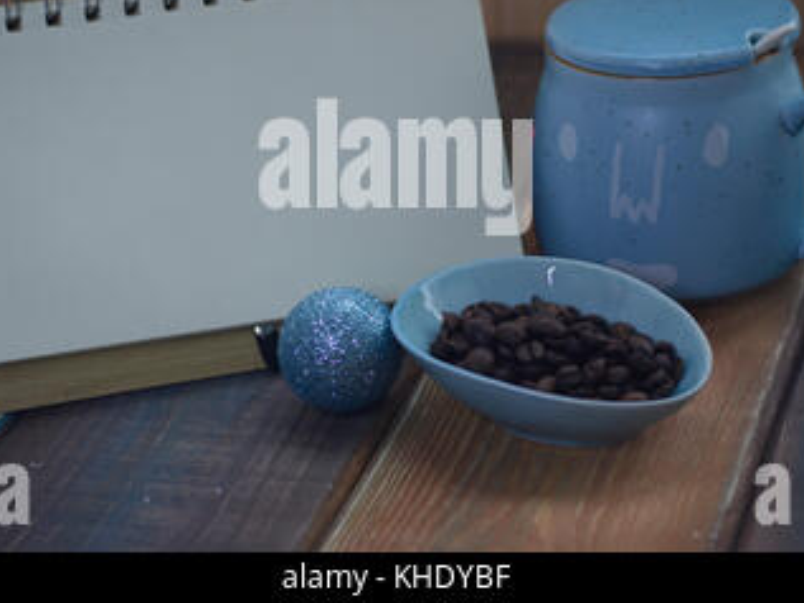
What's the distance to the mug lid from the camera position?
30.8 inches.
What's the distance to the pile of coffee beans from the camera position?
28.8 inches.
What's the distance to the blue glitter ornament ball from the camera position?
29.3 inches.
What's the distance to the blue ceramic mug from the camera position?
30.3 inches.
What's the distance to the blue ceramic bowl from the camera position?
30.5 inches.
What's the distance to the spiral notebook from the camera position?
31.4 inches.
